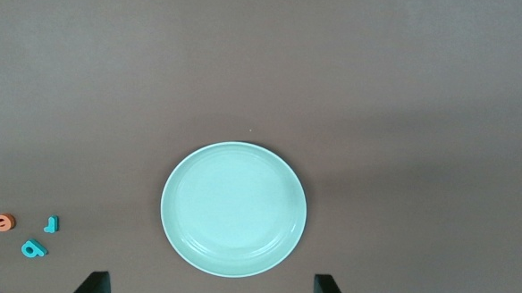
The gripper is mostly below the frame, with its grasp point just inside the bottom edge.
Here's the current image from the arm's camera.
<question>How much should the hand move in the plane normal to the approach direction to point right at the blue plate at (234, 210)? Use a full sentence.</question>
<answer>To line the gripper up with the blue plate at (234, 210) in its own frame, it should move 0.9 cm right and 5.6 cm down.</answer>
